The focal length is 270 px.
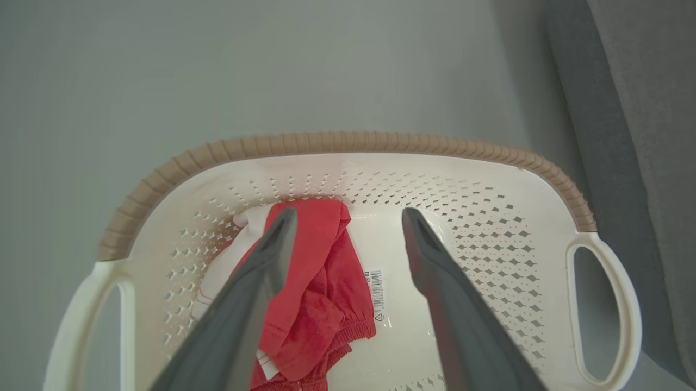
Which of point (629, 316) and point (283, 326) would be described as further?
point (283, 326)

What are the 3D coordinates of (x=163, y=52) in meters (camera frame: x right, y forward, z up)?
(-0.190, 0.258, 0.159)

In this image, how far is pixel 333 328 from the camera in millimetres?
212

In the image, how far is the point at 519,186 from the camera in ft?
0.609

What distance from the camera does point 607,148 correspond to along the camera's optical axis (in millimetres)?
265

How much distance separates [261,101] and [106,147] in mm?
154

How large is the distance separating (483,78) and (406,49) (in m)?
0.118

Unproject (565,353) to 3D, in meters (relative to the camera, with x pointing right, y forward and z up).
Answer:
(0.154, 0.179, -0.104)

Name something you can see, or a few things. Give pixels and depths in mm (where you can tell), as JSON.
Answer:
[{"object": "basket", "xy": [348, 142]}, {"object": "seat", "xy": [641, 135], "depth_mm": 235}]

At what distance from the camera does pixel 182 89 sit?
26.2cm

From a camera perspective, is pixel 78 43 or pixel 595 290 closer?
pixel 78 43

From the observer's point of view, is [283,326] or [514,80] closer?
[283,326]

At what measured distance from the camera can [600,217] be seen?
0.943 feet

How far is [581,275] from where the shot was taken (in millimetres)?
330

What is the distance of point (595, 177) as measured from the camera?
0.284 m

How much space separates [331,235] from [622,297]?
19.1cm

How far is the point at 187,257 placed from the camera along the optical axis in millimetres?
170

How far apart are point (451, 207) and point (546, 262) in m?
0.085
